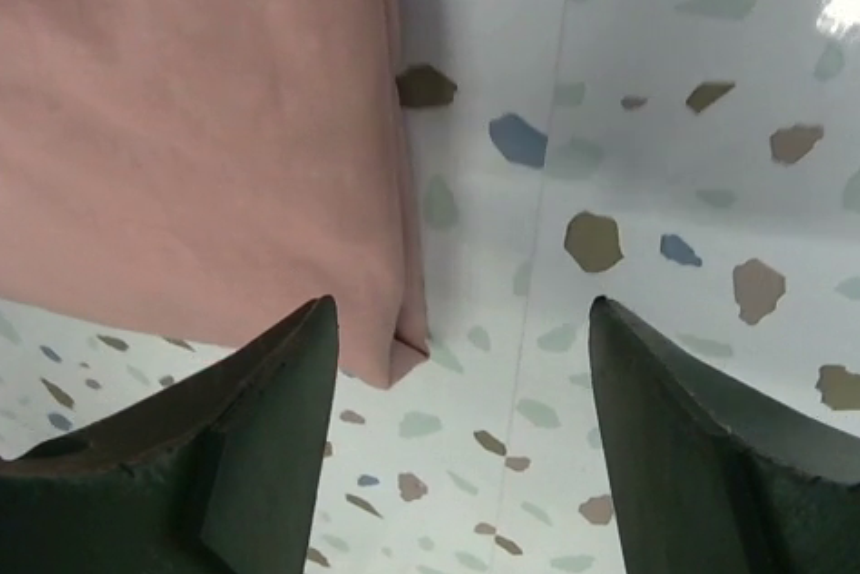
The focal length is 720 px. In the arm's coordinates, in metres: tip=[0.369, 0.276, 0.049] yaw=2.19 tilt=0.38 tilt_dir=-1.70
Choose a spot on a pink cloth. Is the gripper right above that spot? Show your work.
Pink cloth: pixel (60, 51)
Spot straight below the gripper: (505, 213)
Gap right in the picture: about -0.105 m
Gap up in the picture: about 0.038 m
Picture right, in the arm's axes = (cos(yaw), sin(yaw)) = (cos(2.19), sin(2.19)) = (-0.580, 0.814)
Picture up, in the arm's axes = (-sin(yaw), cos(yaw)) = (-0.814, -0.580)
Move = gap right * picture right + gap up * picture up = -0.105 * (-0.580, 0.814) + 0.038 * (-0.814, -0.580) = (0.030, -0.108) m
Target = tip + move = (0.369, 0.276) + (0.030, -0.108) = (0.399, 0.168) m
Length of the move = sqrt(0.030^2 + (-0.108)^2) = 0.112 m
Lined up (within 0.02 m)? 0.112 >= 0.02, so no
